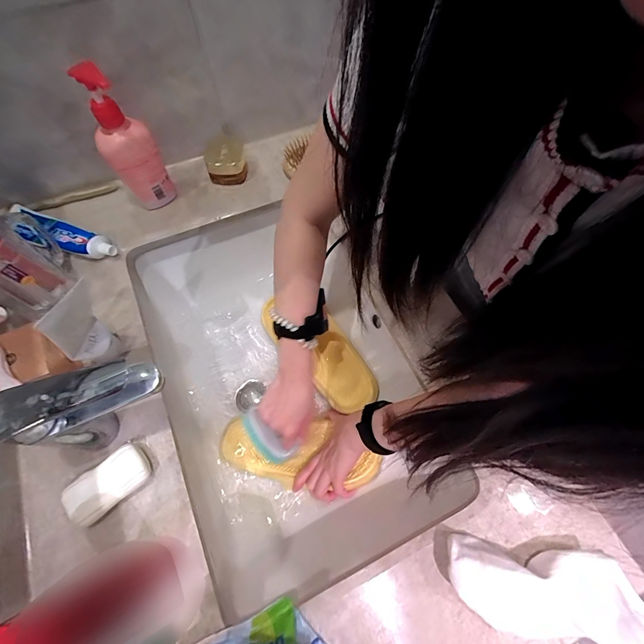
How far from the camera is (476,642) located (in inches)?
12.15

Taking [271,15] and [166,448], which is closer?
[166,448]

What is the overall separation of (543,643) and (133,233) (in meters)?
0.71

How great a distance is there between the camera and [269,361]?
589 mm

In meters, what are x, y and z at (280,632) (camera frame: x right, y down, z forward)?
(-0.037, 0.274, 0.281)

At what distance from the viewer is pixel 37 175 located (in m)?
0.50

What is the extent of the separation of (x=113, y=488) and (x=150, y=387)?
5.29 inches

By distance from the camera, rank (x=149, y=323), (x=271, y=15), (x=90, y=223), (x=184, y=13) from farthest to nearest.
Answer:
(x=149, y=323), (x=90, y=223), (x=271, y=15), (x=184, y=13)

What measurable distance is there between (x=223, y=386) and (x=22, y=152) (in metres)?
0.46

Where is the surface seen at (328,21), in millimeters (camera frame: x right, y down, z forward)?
(10, -447, 472)

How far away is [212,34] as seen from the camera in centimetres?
42.3

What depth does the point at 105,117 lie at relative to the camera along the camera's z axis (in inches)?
15.73

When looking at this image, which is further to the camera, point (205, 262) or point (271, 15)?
point (205, 262)

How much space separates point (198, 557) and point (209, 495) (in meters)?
0.15

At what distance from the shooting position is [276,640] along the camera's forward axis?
276 millimetres

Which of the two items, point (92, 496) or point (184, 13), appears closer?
point (92, 496)

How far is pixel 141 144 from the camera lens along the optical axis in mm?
430

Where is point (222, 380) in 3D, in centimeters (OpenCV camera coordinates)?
(-17.9, 10.6, 57.2)

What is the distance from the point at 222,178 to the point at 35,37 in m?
0.24

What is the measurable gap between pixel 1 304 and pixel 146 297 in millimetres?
184

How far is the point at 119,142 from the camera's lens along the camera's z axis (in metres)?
0.42

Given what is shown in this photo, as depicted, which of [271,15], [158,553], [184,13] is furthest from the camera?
[271,15]

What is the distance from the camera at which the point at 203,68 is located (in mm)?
448
